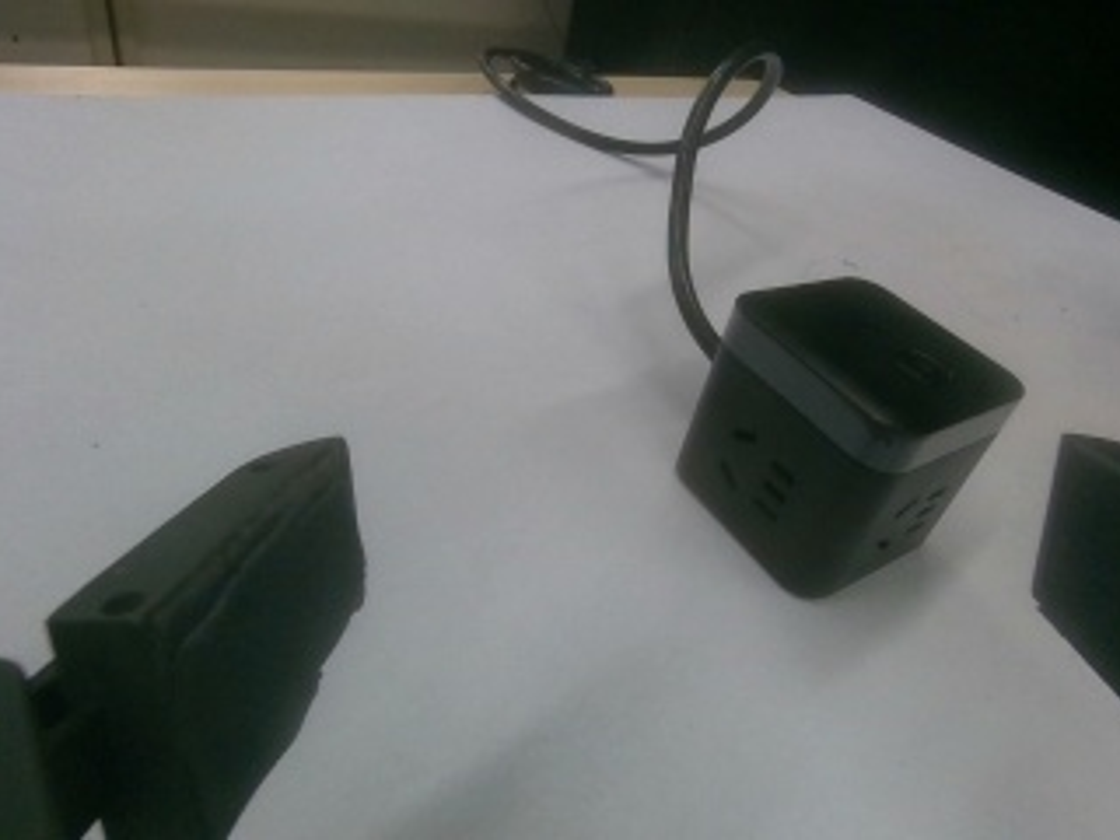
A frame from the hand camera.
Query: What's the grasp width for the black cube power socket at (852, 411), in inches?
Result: Probably around 2.9 inches.
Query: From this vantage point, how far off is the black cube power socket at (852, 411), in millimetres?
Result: 166 millimetres from the camera.
